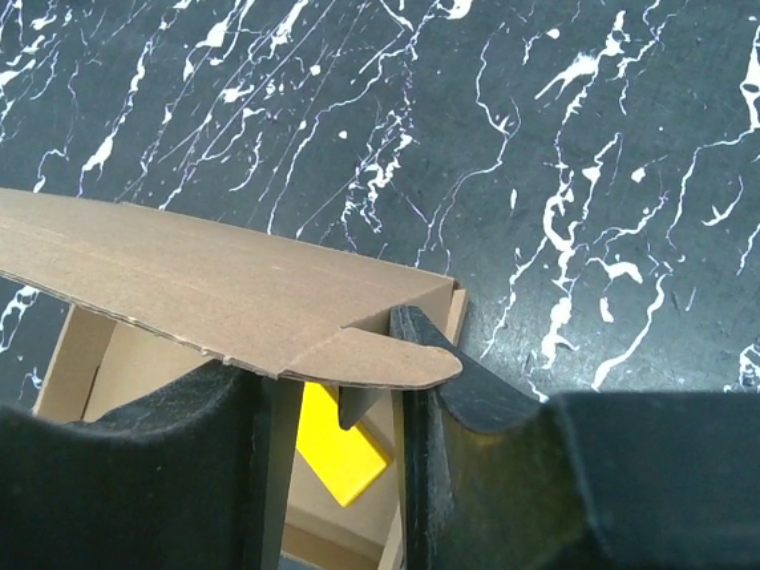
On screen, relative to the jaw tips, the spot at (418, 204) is higher.
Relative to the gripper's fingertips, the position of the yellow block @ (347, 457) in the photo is lower.
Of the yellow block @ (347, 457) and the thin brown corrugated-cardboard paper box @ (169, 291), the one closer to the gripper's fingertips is the thin brown corrugated-cardboard paper box.
